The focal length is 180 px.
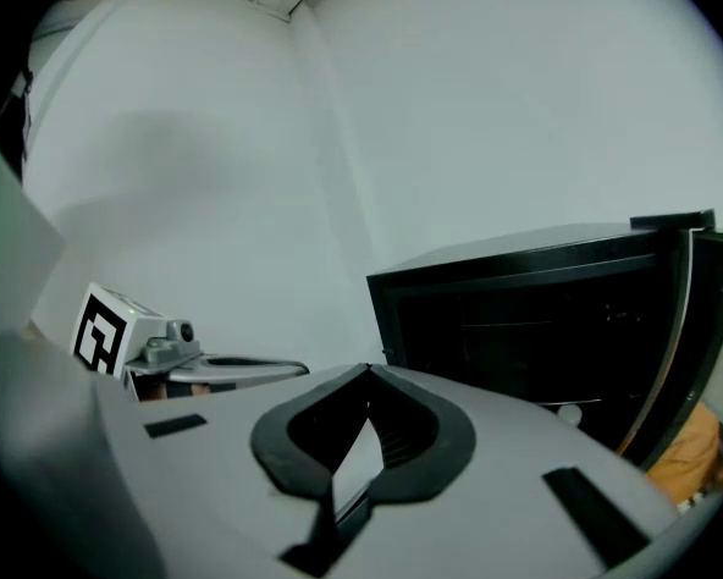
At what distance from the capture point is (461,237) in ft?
1.480

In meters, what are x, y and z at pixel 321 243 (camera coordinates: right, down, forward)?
(-0.138, -0.157, 0.618)

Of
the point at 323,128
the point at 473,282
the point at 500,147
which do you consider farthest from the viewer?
the point at 323,128

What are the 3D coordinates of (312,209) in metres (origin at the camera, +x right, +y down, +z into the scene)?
(-0.173, -0.274, 0.596)

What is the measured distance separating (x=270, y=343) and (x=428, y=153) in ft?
2.252

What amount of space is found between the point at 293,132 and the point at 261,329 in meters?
0.688

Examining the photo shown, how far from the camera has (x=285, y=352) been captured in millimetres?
492

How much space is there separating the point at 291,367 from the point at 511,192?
0.557 m

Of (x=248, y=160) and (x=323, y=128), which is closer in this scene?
(x=248, y=160)

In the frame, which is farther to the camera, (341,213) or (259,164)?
(341,213)

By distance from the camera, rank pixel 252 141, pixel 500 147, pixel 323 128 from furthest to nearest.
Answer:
pixel 323 128 > pixel 252 141 > pixel 500 147

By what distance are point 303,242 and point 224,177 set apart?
29.7cm

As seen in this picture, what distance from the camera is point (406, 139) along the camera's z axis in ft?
1.473

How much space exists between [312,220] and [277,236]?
14.3 centimetres

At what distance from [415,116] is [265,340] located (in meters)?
0.768

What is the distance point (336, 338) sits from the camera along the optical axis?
63.0 cm

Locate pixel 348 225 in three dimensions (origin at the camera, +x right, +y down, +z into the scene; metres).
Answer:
(-0.046, -0.222, 0.618)

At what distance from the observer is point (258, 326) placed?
44.6cm

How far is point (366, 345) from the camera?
0.696 m

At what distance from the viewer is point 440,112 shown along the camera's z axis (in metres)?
0.364

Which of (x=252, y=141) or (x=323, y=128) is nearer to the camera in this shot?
(x=252, y=141)

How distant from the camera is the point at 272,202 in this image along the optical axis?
493 millimetres

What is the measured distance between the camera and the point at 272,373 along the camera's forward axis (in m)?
0.126
